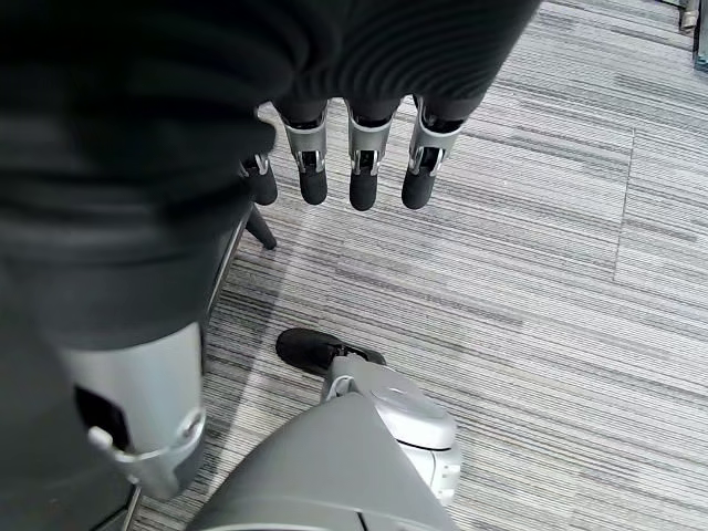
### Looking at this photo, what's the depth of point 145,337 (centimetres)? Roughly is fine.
6 cm

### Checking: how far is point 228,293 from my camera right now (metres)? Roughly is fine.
0.61 m

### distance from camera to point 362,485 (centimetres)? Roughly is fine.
12 cm

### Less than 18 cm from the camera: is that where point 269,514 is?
yep

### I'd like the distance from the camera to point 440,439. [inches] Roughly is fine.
12 in

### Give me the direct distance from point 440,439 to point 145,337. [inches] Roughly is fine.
12 in

